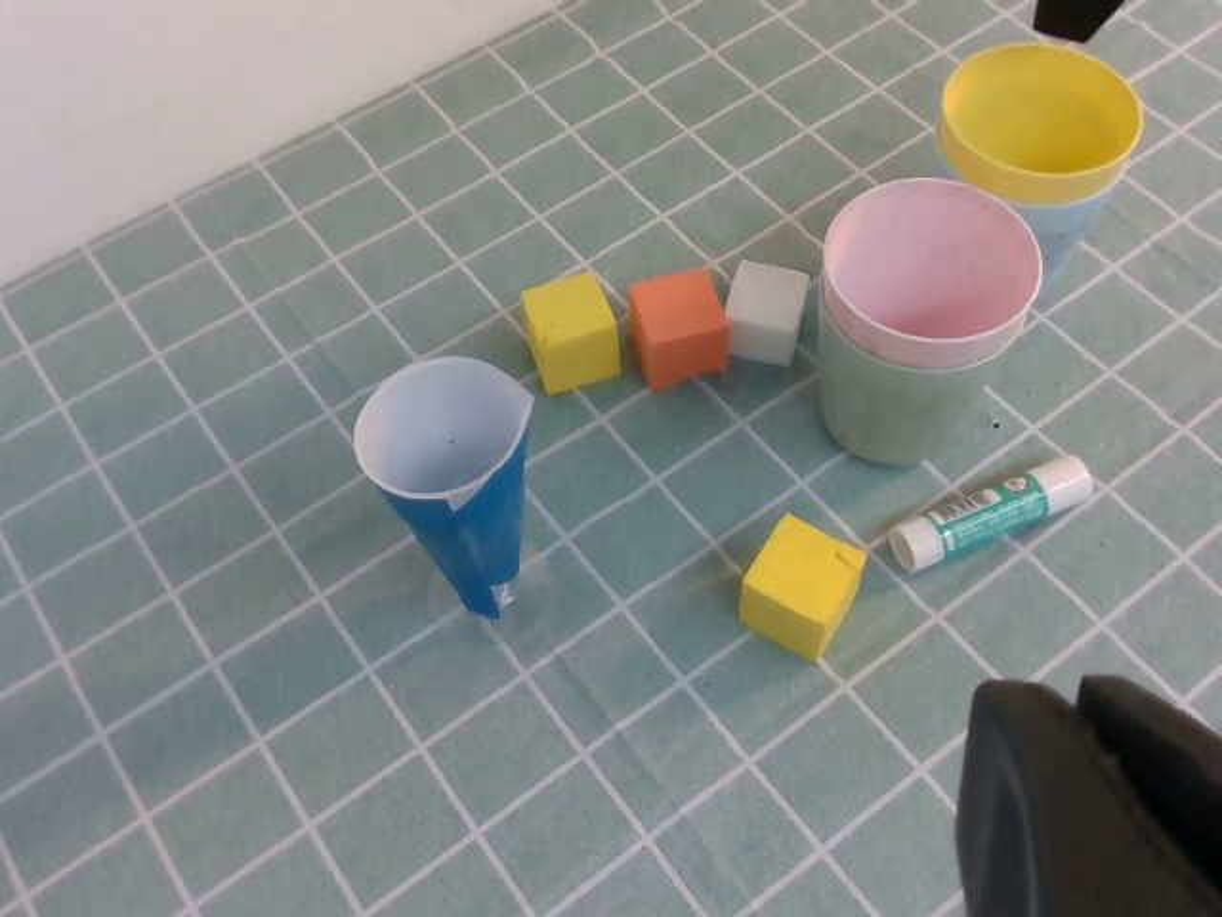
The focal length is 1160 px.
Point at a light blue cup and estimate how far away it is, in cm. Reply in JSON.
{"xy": [440, 438], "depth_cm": 40.6}
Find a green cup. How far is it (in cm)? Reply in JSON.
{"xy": [888, 411], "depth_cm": 44.8}
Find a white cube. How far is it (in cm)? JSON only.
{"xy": [766, 304], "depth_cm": 51.0}
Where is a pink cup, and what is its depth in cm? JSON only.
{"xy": [930, 266], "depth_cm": 46.3}
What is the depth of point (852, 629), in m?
0.458
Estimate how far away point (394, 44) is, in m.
0.623
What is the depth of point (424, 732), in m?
0.443
